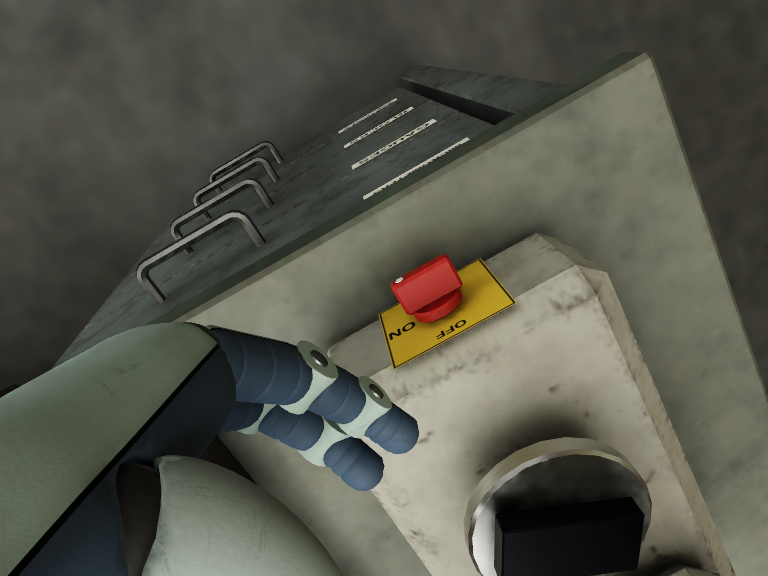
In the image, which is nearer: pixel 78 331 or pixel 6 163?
pixel 6 163

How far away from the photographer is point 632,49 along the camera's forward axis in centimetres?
127.7

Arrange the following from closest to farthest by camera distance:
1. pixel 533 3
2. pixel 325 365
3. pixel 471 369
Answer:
pixel 325 365, pixel 471 369, pixel 533 3

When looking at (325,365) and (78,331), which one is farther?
(78,331)

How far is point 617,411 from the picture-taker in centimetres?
39.6

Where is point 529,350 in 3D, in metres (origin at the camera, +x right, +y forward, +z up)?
(0.088, 0.372, -0.038)

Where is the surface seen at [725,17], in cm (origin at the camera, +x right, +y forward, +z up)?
(70.8, 127.5, 56.1)

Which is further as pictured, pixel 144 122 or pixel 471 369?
pixel 144 122

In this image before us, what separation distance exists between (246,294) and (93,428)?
0.374 metres

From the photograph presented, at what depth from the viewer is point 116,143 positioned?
1.227 meters

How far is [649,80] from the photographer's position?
16.61 inches

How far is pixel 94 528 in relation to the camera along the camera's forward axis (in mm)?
64

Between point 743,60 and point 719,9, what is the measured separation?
0.408 ft

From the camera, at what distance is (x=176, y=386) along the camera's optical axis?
9.5 centimetres

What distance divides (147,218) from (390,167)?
83.3 cm

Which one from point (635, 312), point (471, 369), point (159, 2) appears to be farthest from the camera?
point (159, 2)

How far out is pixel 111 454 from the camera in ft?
0.245

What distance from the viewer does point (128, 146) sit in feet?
4.040

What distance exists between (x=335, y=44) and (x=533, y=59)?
40.5 cm

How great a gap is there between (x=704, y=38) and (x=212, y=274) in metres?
1.188

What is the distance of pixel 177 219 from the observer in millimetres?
764

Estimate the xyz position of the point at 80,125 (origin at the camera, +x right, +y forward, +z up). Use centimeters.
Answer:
(-59.5, 120.7, 31.9)

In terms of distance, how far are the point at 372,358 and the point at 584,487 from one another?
0.148 meters
